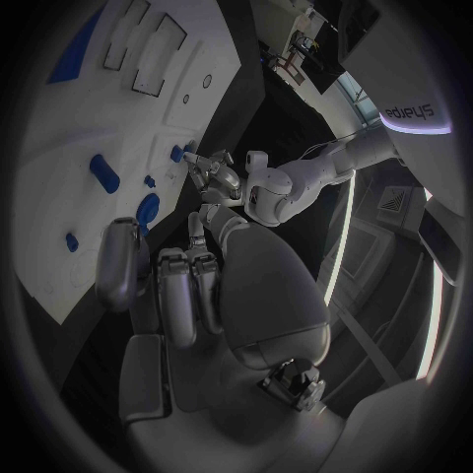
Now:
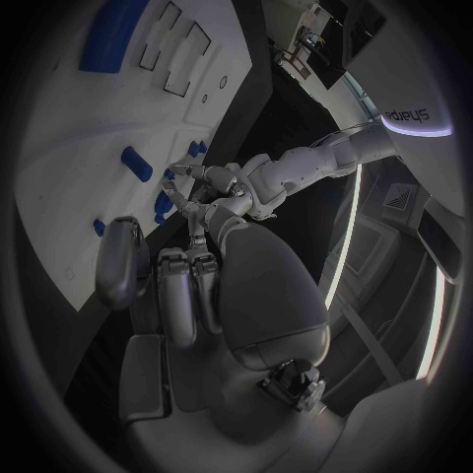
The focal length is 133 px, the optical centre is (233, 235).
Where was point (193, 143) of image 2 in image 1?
[176, 147]
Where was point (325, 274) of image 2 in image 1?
[321, 278]
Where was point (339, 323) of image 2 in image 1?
[336, 328]
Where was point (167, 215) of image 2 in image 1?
[150, 225]
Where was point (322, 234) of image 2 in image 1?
[317, 239]
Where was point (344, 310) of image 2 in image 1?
[340, 314]
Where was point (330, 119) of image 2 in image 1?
[324, 125]
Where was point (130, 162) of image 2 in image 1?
[98, 171]
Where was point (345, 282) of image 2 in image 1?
[341, 286]
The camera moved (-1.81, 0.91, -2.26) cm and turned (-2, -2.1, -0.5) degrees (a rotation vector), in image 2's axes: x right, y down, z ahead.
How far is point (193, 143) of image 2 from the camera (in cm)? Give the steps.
In image 1: (176, 147)
Lens distortion: too large to triangulate
Estimated depth ≈ 23.3 cm
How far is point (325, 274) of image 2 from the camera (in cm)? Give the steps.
In image 1: (321, 278)
Lens distortion: too large to triangulate
Estimated depth ≈ 202.2 cm
